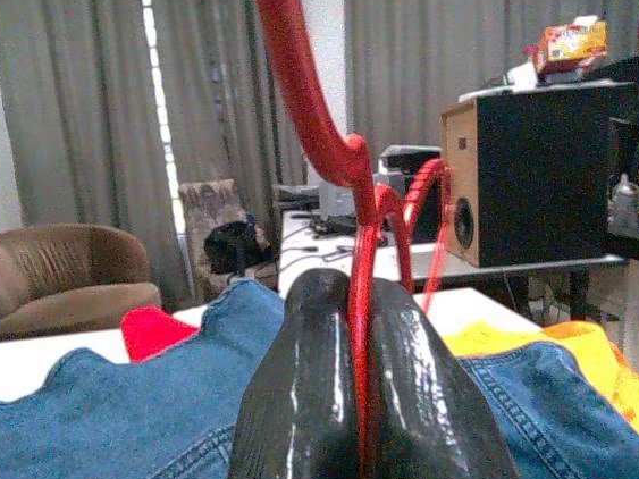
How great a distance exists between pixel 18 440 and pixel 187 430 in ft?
0.292

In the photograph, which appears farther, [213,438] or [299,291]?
[213,438]

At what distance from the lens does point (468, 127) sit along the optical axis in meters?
1.011

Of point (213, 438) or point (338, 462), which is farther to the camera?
point (213, 438)

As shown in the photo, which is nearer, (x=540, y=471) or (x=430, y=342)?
(x=430, y=342)

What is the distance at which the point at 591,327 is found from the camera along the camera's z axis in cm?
52.2

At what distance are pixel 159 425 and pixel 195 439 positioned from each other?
24mm

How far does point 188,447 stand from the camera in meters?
0.240

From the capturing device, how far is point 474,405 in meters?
0.063

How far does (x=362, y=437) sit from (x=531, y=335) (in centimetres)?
55.3

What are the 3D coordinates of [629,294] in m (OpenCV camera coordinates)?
(0.662, 0.118, 0.985)

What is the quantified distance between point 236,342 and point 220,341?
0.016 m

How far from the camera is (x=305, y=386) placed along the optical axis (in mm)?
63

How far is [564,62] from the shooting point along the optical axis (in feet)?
3.087

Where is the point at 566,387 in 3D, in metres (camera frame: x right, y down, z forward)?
(0.159, 0.096, 0.296)

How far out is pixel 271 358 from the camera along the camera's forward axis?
2.76 inches

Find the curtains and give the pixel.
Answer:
(125, 76)

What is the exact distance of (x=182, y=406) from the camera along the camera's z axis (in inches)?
10.60
